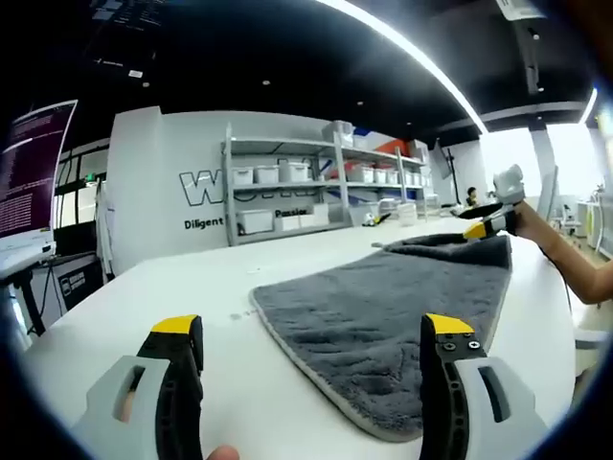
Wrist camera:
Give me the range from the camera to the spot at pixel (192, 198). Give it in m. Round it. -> About 2.3 metres from the camera.
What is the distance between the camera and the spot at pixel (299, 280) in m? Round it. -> Close to 0.4 metres.
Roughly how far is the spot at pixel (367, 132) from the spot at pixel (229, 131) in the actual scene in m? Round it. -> Around 3.1 metres, point to point.
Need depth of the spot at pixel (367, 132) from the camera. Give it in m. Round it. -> It's roughly 4.0 metres from the lens.
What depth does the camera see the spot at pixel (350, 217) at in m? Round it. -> I'd say 2.6 metres.
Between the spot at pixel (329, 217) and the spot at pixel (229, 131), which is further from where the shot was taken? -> Farther: the spot at pixel (329, 217)
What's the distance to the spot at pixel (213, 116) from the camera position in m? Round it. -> Looks like 2.4 metres.
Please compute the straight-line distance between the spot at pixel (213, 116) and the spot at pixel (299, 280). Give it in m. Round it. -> Just about 3.0 metres.
